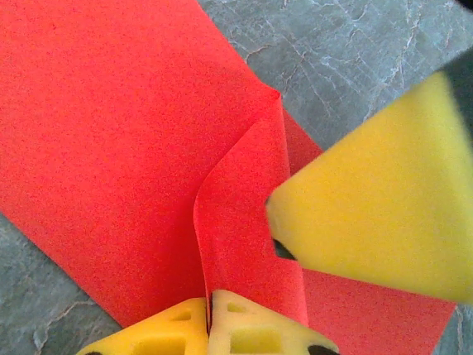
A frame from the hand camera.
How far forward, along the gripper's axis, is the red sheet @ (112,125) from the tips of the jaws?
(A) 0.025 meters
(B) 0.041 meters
(A)
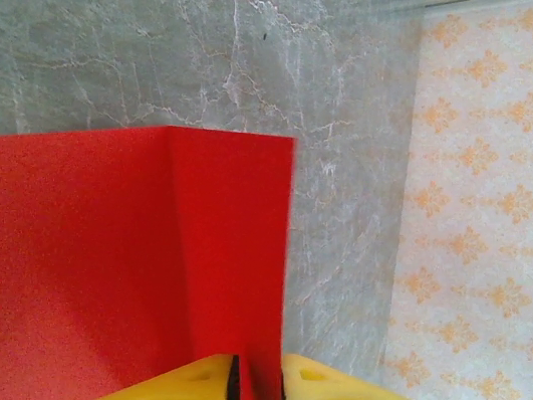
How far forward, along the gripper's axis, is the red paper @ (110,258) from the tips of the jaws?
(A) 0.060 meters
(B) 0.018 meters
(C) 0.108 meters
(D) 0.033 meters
(D)
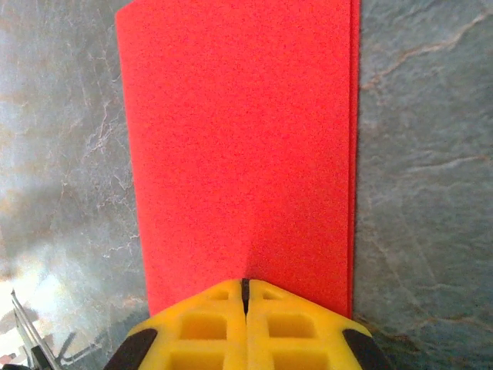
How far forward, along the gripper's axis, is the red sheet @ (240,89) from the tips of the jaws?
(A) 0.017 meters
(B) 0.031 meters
(A)
